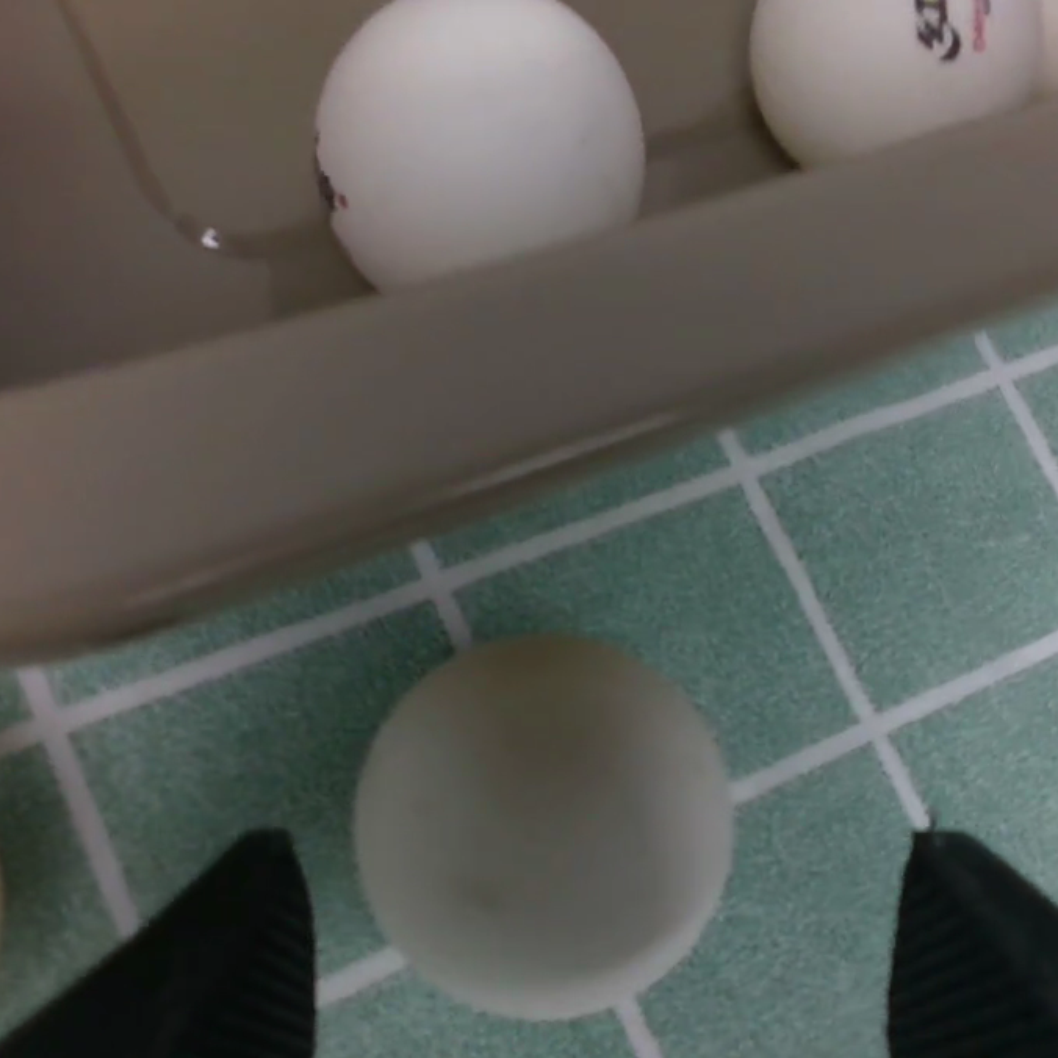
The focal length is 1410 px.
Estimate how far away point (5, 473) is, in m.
0.07
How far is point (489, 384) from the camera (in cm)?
8.5
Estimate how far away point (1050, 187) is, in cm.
10.3
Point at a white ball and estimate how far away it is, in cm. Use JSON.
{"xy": [481, 127], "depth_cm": 15.6}
